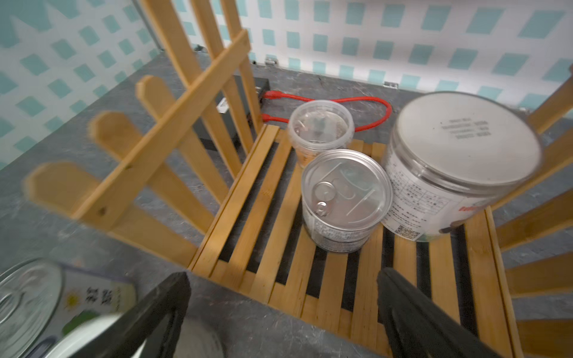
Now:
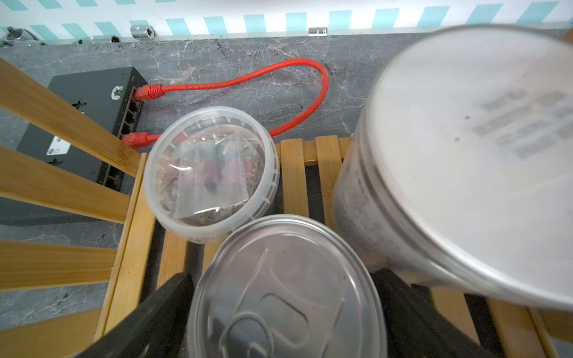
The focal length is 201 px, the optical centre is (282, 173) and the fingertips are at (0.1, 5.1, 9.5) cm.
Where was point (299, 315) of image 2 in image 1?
[351, 189]
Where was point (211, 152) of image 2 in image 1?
[320, 120]
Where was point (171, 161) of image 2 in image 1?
[299, 119]
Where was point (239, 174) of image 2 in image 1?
[333, 132]
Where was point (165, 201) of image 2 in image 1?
[295, 132]
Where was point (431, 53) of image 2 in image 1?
[433, 99]
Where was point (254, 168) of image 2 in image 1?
[340, 133]
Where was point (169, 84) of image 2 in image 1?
[285, 93]
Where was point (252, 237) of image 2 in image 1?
[333, 156]
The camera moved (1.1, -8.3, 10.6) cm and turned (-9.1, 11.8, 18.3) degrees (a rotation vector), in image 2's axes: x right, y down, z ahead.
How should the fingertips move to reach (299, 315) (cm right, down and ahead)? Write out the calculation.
Same point in image 1: (351, 189)
Lens distortion: small
With the camera's turn undone = (351, 189) rotated by (9.1, -11.8, -18.3) degrees = (305, 142)
Shift in y = 142 - 315 = -173 px
Pixels from centre = 142 - 173 = -31 px
Depth = (focal length * move down - pixels from centre * move ahead) / shift = (201 * (-8.3) - (-31) * 10.6) / (-173) = (-1668.3 - (-328.6)) / (-173) = -1339.7 / (-173) = 7.7 cm
Right of the camera: about 0.7 cm
Down from the camera: about 5.1 cm
From the fingertips = (right, down, depth) - fingertips = (0.7, 5.1, 7.7) - (0.1, 5.1, 9.5) = (0.6, 0.0, -1.8) cm
Would the fingertips close on that exact spot? yes
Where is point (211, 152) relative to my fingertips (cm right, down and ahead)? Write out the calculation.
Same point in image 1: (320, 120)
Lens distortion: small, but non-square pixels can throw off triangulation
Depth: about 11.5 cm
Right of the camera = (x - centre x) * depth / focal length = (211 - 282) * 11.5 / 201 = -4.1 cm
Down from the camera = (y - centre y) * depth / focal length = (152 - 173) * 11.5 / 201 = -1.2 cm
From the fingertips = (right, down, depth) - fingertips = (-4.1, -1.2, 11.5) - (0.1, 5.1, 9.5) = (-4.2, -6.3, 2.0) cm
Would the fingertips close on that exact spot? no
